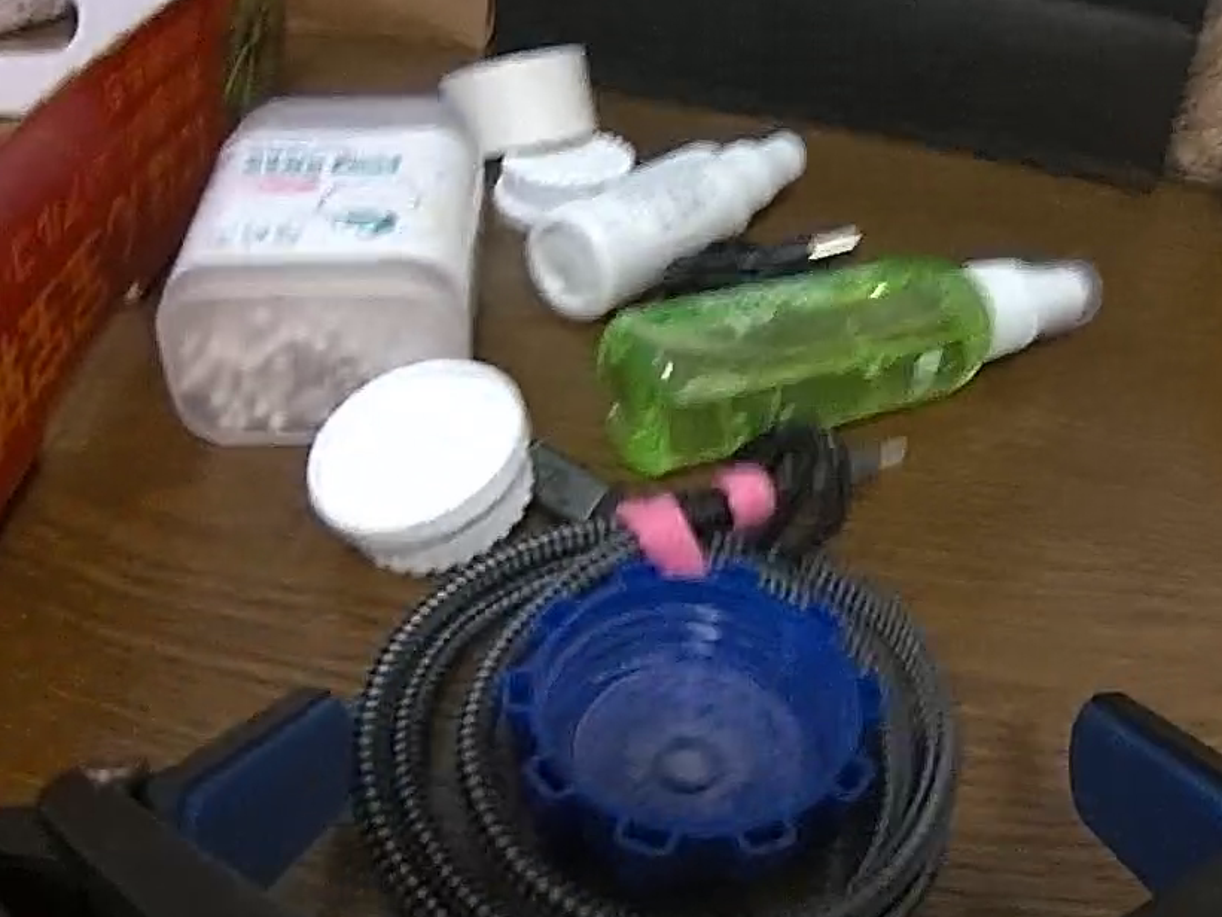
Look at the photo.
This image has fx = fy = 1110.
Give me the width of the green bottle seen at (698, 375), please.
3.4 cm
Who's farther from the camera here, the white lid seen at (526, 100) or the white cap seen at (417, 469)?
the white lid
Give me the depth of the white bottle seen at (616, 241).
26.2 cm
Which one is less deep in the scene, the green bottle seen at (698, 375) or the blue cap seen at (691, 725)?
the blue cap
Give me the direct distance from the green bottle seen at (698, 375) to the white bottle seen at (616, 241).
6.3 cm
